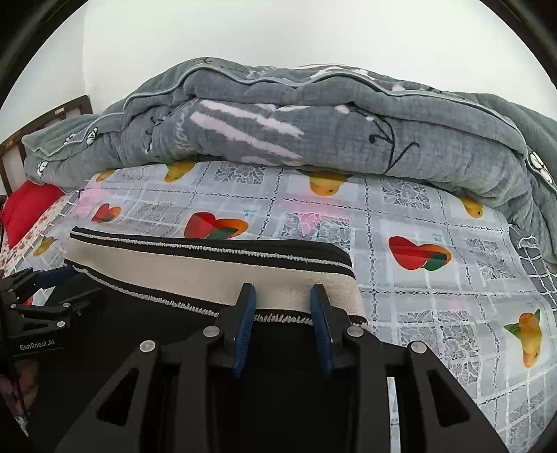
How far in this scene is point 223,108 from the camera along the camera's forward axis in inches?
10.38

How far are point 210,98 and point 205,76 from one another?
0.173 feet

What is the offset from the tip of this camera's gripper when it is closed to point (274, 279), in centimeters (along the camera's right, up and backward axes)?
(-0.7, 1.0, -0.3)

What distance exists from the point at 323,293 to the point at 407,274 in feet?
0.41

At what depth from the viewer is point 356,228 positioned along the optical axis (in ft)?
0.78

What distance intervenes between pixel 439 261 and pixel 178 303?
10.03 inches

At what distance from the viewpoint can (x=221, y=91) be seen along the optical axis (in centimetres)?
27.1

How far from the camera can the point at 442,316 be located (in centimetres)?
14.3

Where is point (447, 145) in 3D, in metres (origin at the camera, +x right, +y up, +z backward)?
(0.217, 0.121, -0.203)

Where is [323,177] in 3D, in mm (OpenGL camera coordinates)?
(56, 84, -293)

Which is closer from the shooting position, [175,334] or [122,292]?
[175,334]

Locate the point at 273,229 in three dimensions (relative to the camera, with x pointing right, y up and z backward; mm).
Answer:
(-11, 9, -241)

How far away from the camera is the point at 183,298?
0.420 ft

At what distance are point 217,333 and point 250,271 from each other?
6.2 centimetres

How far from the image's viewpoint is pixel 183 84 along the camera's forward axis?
30.0 centimetres

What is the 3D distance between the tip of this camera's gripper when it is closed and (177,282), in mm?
75

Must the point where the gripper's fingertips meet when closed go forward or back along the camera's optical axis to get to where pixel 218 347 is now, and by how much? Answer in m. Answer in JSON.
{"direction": "back", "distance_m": 0.057}

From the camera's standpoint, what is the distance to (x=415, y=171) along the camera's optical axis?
243 mm

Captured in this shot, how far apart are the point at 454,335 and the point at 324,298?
0.14m

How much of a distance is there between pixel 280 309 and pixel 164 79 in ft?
1.66

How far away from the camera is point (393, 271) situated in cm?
19.0

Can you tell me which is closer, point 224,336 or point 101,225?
point 224,336

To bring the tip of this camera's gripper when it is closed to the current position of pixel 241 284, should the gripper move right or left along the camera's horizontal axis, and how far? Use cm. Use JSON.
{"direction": "left", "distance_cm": 2.7}

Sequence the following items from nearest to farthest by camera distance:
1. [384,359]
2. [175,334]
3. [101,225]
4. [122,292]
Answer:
[384,359] < [175,334] < [122,292] < [101,225]

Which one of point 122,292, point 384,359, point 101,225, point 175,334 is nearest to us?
point 384,359

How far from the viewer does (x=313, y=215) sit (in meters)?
0.26

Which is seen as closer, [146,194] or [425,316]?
[425,316]
